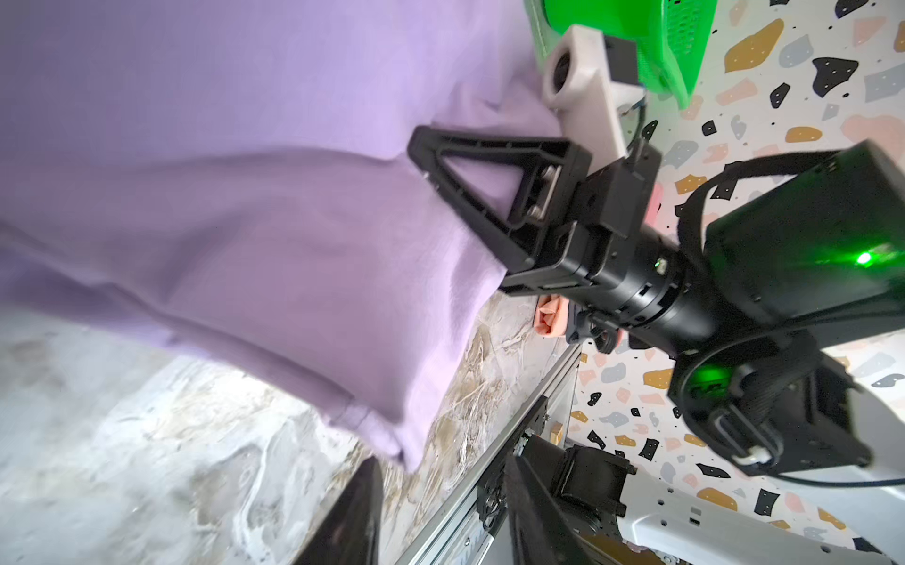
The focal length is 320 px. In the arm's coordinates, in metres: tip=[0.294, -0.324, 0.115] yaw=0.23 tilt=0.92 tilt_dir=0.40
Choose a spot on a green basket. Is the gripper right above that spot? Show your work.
Green basket: pixel (661, 24)
Spot straight below the gripper: (274, 366)
Offset right in the image: about 0.235 m
Offset up in the image: about 0.171 m
Image right, in the arm's axes = (cos(yaw), sin(yaw)) = (cos(0.23), sin(0.23)) = (0.974, 0.228)
Image up, in the arm's axes = (-sin(yaw), cos(yaw)) = (-0.228, 0.974)
Move = offset right * image right + offset up * image up = 0.235 * (0.974, 0.228) + 0.171 * (-0.228, 0.974) = (0.190, 0.220) m
New position = tip + move = (0.294, -0.324) + (0.190, 0.220) = (0.484, -0.104) m
Distance to move = sqrt(0.190^2 + 0.220^2) = 0.291 m
Lined up (within 0.02 m)? 0.291 >= 0.02, so no
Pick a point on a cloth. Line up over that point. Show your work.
Cloth: pixel (551, 312)
Spot straight below the gripper: (274, 366)
Offset right in the image: about 0.315 m
Offset up in the image: about -0.068 m, after correcting for the viewing angle (in raw pixels, the point is above the landing spot)
Image right, in the arm's axes = (cos(yaw), sin(yaw)) = (cos(0.23), sin(0.23)) = (0.974, 0.228)
Image up, in the arm's axes = (-sin(yaw), cos(yaw)) = (-0.228, 0.974)
Move = offset right * image right + offset up * image up = 0.315 * (0.974, 0.228) + (-0.068) * (-0.228, 0.974) = (0.322, 0.006) m
New position = tip + move = (0.294, -0.324) + (0.322, 0.006) = (0.616, -0.318) m
Distance to move = sqrt(0.322^2 + 0.006^2) = 0.322 m
Already lined up (within 0.02 m)? 0.322 >= 0.02, so no
